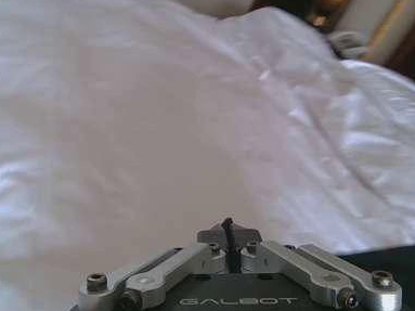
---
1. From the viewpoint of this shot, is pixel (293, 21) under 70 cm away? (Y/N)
N
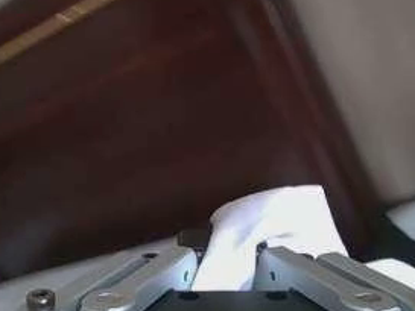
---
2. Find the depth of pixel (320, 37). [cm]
104 cm
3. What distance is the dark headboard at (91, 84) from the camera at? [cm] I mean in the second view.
111 cm
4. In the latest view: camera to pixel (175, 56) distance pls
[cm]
103 cm
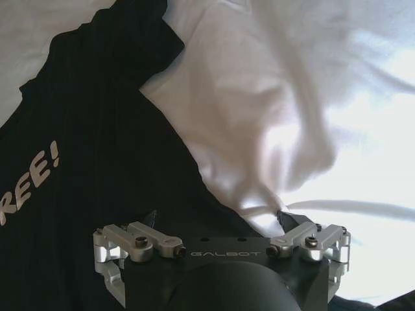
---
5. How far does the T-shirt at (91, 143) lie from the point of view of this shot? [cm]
31 cm
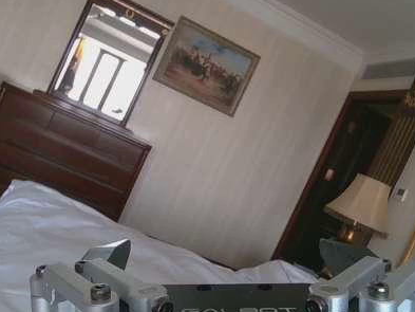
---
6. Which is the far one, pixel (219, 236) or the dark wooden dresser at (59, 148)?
pixel (219, 236)
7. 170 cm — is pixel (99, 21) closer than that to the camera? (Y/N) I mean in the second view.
Y
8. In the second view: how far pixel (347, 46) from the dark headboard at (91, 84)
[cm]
47 cm
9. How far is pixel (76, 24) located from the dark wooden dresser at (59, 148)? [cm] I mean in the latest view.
103 cm
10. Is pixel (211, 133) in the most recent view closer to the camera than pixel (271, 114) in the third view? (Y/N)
N
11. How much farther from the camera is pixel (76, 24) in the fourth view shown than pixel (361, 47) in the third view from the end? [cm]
222 cm
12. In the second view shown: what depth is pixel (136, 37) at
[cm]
105 cm
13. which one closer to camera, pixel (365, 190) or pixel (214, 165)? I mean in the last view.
pixel (365, 190)
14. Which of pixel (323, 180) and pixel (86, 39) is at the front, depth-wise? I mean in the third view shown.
pixel (323, 180)
